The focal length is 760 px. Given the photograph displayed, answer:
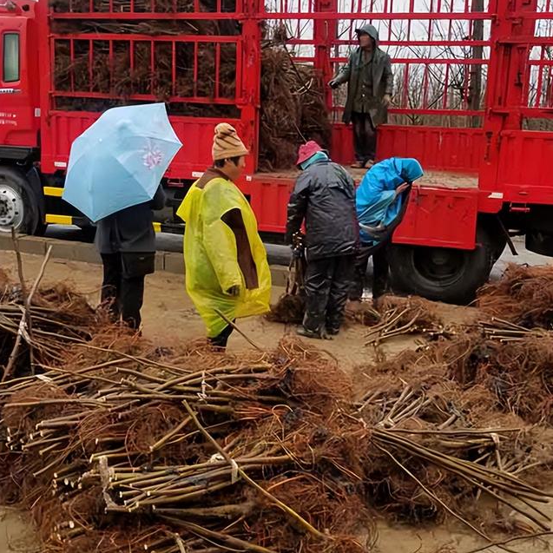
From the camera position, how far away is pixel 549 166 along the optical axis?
7579 mm

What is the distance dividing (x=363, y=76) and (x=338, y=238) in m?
3.44

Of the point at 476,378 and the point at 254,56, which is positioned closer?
the point at 476,378

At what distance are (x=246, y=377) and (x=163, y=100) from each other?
6132 millimetres

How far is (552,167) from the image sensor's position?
758cm

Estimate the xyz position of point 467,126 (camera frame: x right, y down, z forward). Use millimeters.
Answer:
(2702, -2125, 10813)

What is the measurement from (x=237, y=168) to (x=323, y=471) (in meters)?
2.32

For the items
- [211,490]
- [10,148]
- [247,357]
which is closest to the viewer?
[211,490]

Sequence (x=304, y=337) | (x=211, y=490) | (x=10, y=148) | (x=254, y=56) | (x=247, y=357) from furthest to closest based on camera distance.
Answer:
(x=10, y=148) → (x=254, y=56) → (x=304, y=337) → (x=247, y=357) → (x=211, y=490)

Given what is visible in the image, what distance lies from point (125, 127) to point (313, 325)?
2667 mm

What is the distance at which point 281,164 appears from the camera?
30.7ft

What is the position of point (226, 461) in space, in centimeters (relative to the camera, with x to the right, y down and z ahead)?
(-21, 76, 313)

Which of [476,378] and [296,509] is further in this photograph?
[476,378]

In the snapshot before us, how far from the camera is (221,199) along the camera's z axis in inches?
189

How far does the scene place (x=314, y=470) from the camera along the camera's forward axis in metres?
3.29

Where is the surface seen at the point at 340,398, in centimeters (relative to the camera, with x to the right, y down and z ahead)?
(31, 58, 363)

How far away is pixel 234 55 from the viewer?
876 centimetres

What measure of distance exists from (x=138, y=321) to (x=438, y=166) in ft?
18.1

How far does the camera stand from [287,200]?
8.68 meters

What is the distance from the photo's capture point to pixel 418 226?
26.9ft

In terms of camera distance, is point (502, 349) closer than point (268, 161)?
Yes

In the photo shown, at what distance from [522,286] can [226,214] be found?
8.57 feet

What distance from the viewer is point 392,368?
17.9 feet
